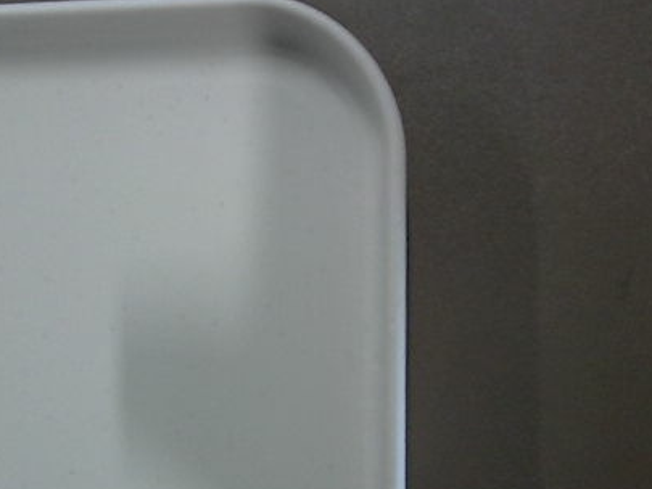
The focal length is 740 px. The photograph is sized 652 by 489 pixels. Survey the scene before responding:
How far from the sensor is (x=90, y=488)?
184mm

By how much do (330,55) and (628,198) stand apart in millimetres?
72

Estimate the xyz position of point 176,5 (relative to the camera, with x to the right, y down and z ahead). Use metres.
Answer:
(-0.035, -0.056, 0.171)

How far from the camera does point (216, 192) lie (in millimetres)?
177

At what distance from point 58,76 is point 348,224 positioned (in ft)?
0.268

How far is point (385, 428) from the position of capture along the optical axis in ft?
0.557

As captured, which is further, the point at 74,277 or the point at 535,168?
the point at 74,277

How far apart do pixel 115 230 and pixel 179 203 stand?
0.018 metres

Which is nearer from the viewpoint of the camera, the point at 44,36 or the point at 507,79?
the point at 507,79

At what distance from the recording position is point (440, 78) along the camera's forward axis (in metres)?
0.161

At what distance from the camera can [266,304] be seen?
0.176 metres

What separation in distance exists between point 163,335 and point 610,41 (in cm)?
12.1

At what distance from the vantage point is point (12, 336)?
18.7 centimetres

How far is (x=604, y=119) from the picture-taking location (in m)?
0.157

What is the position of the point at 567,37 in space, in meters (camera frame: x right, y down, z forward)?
(0.052, -0.044, 0.157)

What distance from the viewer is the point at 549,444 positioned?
0.163 meters

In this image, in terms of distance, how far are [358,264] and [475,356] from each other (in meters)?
0.033

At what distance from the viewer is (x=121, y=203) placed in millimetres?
181

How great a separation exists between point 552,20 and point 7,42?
0.131 m

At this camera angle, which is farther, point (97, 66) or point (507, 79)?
point (97, 66)

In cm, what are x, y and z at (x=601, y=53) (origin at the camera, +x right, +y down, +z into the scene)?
(5.9, -4.1, 15.6)
